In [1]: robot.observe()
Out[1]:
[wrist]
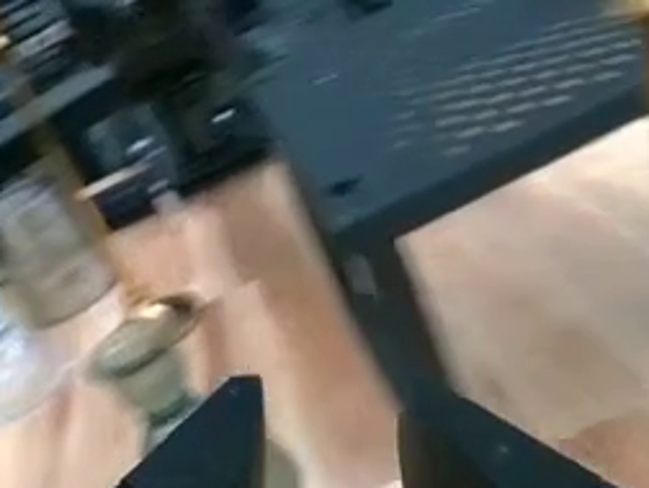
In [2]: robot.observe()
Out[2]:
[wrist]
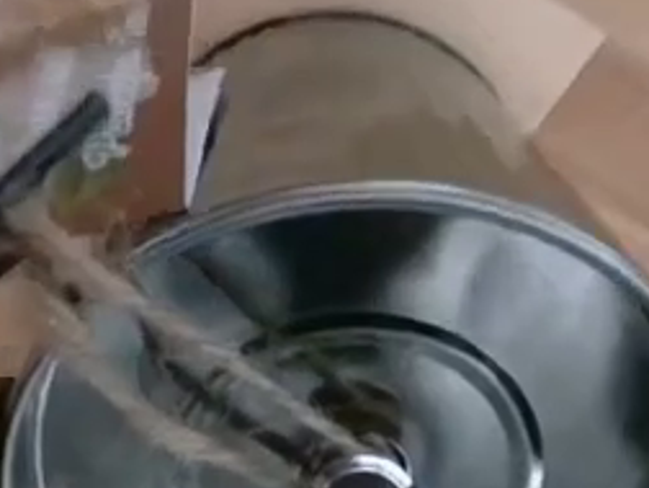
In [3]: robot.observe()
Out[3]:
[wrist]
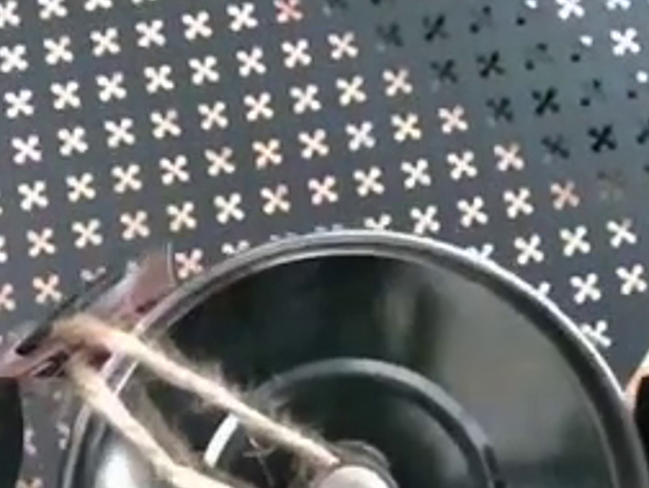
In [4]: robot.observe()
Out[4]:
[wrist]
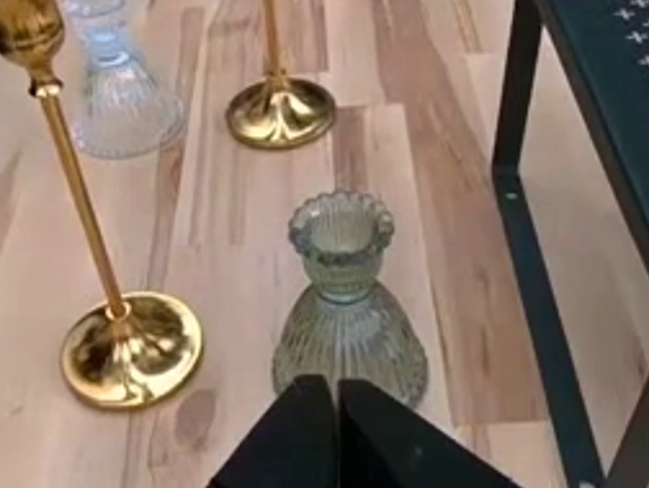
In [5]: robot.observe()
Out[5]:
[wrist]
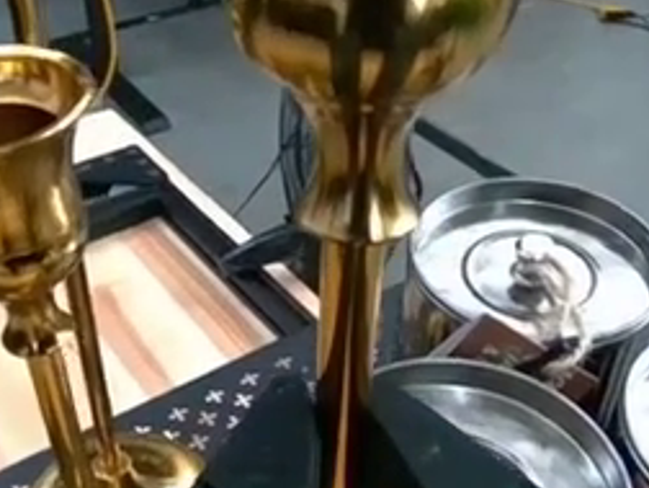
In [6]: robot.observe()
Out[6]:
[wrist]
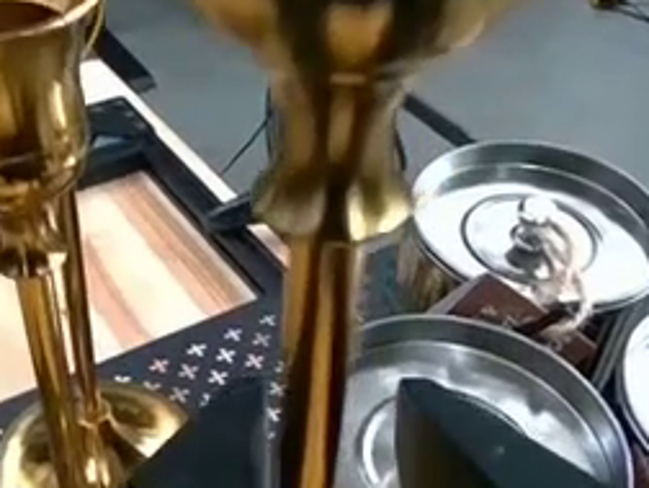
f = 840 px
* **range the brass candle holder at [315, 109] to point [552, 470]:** 3.9 centimeters
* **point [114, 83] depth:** 70.4 centimeters
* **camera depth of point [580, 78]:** 250.5 centimeters
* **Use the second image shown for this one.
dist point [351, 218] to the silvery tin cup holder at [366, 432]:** 2.2 centimeters
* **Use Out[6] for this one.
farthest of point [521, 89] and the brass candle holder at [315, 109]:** point [521, 89]
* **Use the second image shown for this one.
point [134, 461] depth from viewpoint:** 8.7 centimeters
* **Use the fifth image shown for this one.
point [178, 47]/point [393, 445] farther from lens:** point [178, 47]
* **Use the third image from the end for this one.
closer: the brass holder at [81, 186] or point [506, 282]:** the brass holder at [81, 186]
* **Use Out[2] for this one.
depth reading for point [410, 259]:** 8.1 centimeters
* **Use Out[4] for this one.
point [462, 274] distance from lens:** 41.4 centimeters
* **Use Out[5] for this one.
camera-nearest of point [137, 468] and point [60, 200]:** point [60, 200]
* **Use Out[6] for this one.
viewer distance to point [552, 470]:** 7.7 centimeters
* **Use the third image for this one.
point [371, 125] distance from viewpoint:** 20.4 centimeters
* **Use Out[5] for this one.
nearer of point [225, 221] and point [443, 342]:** point [443, 342]
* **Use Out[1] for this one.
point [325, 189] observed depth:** 25.1 centimeters
